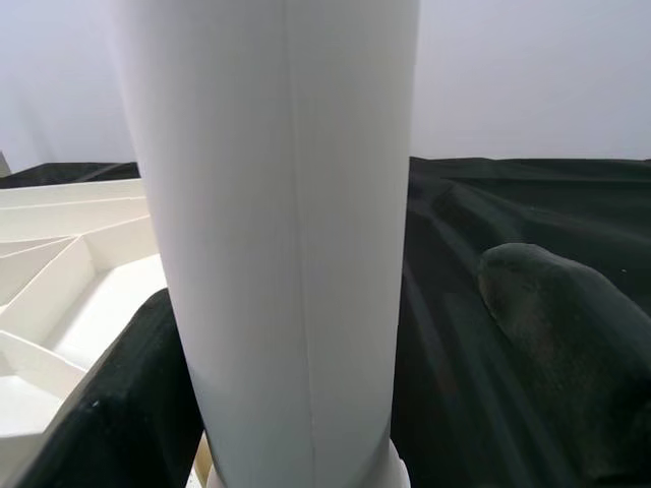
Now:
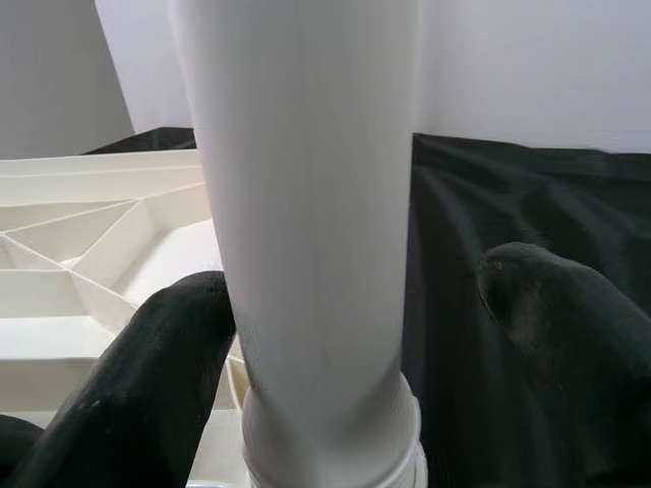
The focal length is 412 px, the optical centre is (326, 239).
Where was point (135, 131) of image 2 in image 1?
[11, 170]
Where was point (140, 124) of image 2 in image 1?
[15, 159]
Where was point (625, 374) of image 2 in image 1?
on the gripper
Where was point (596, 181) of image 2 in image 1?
[487, 180]
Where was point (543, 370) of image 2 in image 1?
on the gripper
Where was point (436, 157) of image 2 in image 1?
hidden
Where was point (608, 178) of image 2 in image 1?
[496, 177]
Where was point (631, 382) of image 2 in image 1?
on the gripper
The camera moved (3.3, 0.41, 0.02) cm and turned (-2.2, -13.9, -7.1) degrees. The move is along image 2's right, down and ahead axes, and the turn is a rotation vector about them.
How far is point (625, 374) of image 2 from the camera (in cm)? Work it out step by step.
Match in image 1: it moves with the camera, so can't triangulate
Depth by eye ≈ 6.0 cm
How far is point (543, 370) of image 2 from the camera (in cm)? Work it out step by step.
Match in image 1: it moves with the camera, so can't triangulate
Depth by eye ≈ 7.5 cm
